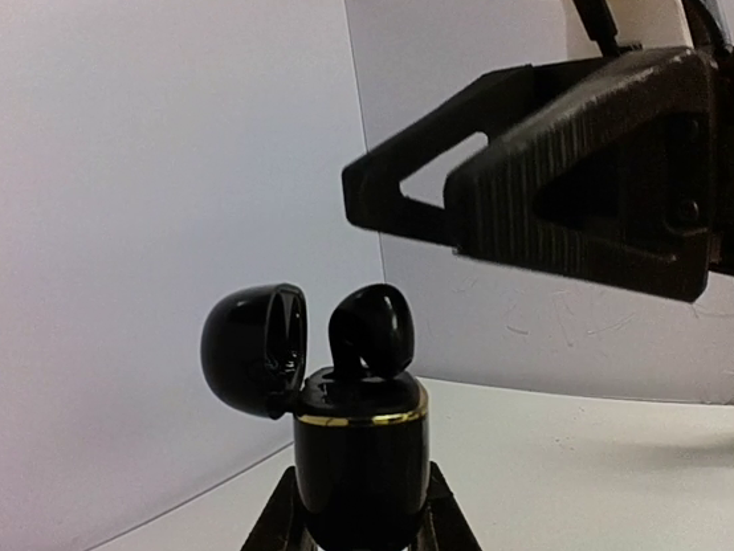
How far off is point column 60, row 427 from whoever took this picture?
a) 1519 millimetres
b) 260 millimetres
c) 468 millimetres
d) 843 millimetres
c

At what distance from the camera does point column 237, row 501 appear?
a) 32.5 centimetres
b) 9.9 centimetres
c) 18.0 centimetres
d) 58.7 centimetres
d

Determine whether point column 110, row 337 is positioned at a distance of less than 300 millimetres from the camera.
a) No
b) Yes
a

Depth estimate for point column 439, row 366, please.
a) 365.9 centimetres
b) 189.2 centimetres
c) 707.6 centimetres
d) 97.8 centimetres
d

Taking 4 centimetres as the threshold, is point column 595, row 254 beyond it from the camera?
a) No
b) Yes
b

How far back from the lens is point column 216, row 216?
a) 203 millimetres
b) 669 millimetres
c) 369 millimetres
b

